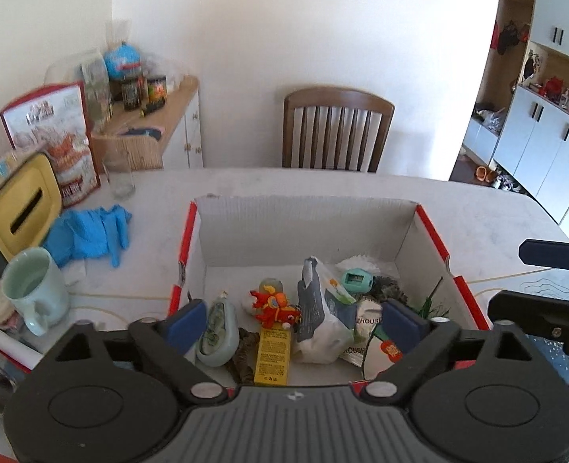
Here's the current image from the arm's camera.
Nearer to camera: the spot at pixel [322, 186], or the spot at pixel [108, 115]? spot at pixel [322, 186]
whether the spot at pixel [190, 110] is farther from the viewer than the spot at pixel [472, 147] nope
Looking at this photo, what's the depth of the spot at pixel [240, 126], in m? 1.176
Determine the distance from the spot at pixel [322, 186] to the spot at pixel [190, 110]. Report lengths in m. 0.600
Tell me if the spot at pixel [97, 175] is beyond 0.8 m from the camera. nope
What distance is the spot at pixel [339, 207] from the camera at, in m? 0.354
Length of the straight line joining the spot at pixel [339, 207] and the spot at pixel [97, 175], in m? 0.466
